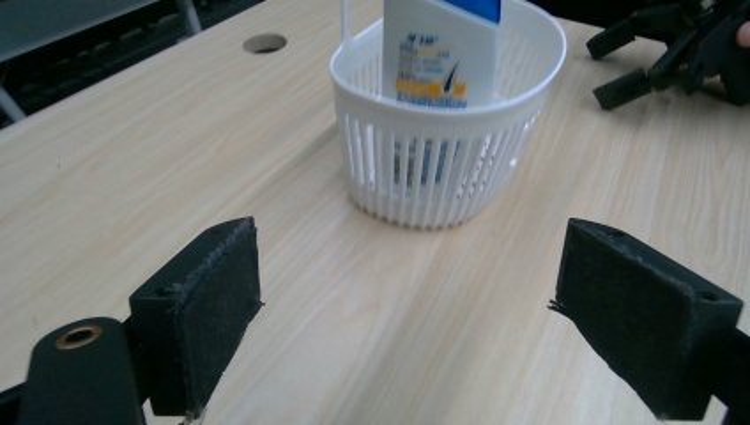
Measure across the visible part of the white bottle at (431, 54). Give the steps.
Actual size ≈ 5.4 cm
Edges: (382, 54), (496, 54)
Size in the image = 496 − 382 = 114 px
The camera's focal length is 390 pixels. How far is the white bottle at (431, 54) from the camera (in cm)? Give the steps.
Distance from the camera = focal length × actual size / size in the image = 390 × 5.4 / 114 = 18.5 cm
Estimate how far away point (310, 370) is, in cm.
20.4
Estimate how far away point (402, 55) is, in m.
0.184
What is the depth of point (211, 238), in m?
0.086
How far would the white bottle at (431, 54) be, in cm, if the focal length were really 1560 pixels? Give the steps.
Distance from the camera = focal length × actual size / size in the image = 1560 × 5.4 / 114 = 73.9 cm
